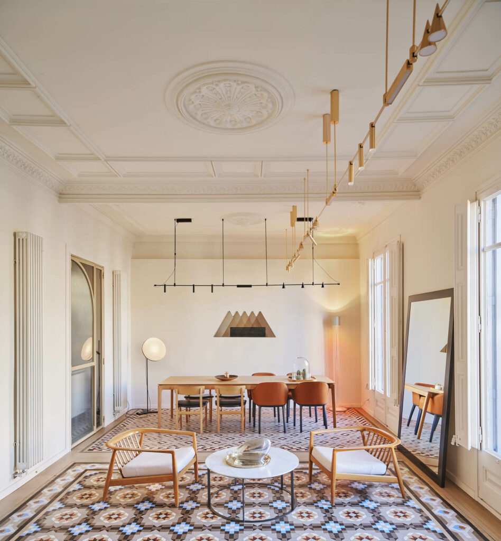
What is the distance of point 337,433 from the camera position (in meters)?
7.25

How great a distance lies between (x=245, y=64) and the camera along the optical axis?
3209 mm

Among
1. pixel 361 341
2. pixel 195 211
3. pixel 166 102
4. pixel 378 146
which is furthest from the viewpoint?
pixel 361 341

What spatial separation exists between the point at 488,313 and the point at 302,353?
223 inches

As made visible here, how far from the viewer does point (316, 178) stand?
598 centimetres

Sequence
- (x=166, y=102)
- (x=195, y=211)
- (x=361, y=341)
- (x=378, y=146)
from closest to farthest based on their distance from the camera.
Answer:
(x=166, y=102) → (x=378, y=146) → (x=195, y=211) → (x=361, y=341)

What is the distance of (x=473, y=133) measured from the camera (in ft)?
14.4

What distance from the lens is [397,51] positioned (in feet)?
10.1

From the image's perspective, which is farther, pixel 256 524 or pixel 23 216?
pixel 23 216

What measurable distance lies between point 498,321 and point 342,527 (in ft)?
7.83

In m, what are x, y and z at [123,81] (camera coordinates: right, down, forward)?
(-0.98, -1.45, 3.44)

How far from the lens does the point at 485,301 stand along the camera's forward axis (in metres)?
4.42

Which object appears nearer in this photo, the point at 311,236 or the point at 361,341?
the point at 311,236

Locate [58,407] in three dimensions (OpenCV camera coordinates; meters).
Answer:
(-2.53, 1.81, 5.91)

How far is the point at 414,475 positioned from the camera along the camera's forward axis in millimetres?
5164

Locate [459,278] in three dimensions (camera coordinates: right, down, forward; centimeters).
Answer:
(220, 9, 472)

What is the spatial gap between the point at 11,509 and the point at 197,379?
158 inches

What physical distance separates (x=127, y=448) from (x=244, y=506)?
1290 millimetres

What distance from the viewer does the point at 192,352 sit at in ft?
31.9

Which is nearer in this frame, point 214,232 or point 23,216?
point 23,216

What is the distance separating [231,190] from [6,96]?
9.86 ft

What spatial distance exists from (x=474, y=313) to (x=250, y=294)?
232 inches

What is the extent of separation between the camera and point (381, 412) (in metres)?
7.98
